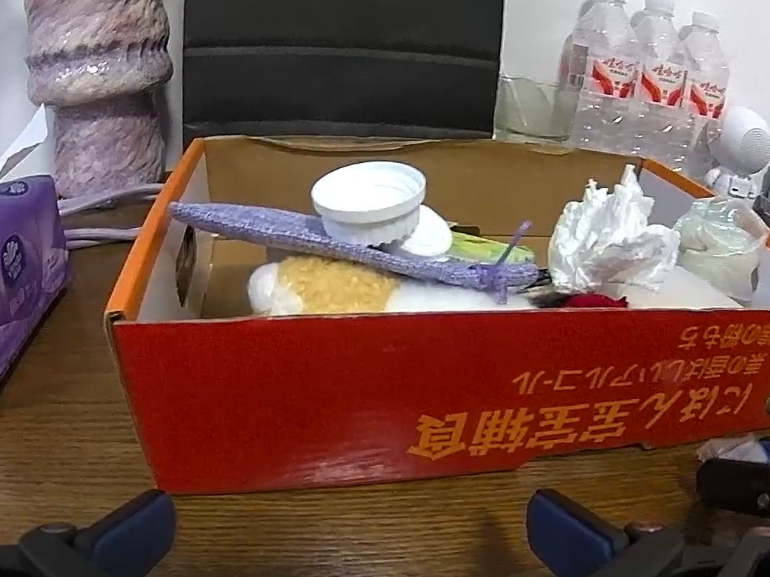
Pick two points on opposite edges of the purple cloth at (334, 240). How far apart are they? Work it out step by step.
Actual size: about 13.9 cm
Edge pixels: (170, 205), (531, 283)
Size in pixels = sqrt((531 - 170)^2 + (283 - 205)^2) = 369 px
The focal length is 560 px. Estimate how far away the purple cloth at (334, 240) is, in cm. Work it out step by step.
Depth = focal length * actual size / size in pixels = 560 * 13.9 / 369 = 21.1 cm
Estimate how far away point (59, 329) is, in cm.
27.1
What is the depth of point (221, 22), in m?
0.371
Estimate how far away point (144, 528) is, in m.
0.117
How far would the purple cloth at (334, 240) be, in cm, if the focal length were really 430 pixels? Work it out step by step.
Depth = focal length * actual size / size in pixels = 430 * 13.9 / 369 = 16.2 cm
